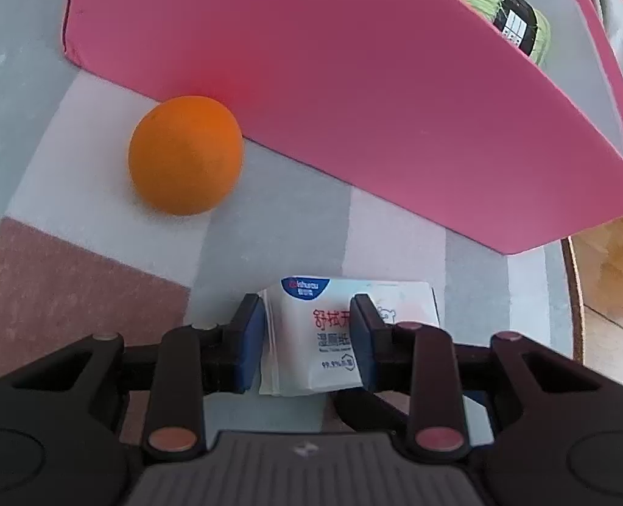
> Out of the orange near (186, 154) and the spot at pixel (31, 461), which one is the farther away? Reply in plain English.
When the orange near (186, 154) and the spot at pixel (31, 461) are compared by camera distance, the farther is the orange near (186, 154).
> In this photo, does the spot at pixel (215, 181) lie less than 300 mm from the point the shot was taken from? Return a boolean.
true
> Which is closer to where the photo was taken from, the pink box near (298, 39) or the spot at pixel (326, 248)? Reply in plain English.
Between the spot at pixel (326, 248) and the pink box near (298, 39), the nearer to the camera turns out to be the pink box near (298, 39).
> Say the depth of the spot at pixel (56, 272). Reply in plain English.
The camera's distance to the spot at pixel (56, 272) comes out to 133 mm.
